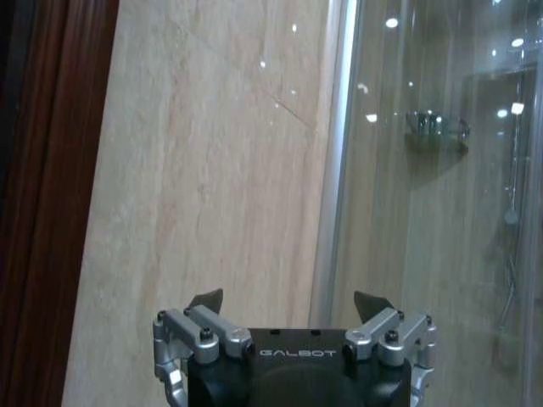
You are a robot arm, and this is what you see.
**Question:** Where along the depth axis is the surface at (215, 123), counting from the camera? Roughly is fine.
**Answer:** 43cm.

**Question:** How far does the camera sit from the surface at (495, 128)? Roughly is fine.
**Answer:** 51cm.

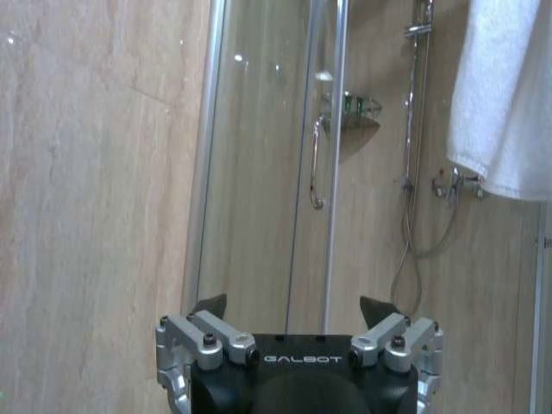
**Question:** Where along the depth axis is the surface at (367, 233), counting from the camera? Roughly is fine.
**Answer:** 136cm.

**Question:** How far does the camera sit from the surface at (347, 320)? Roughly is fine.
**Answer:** 137cm.

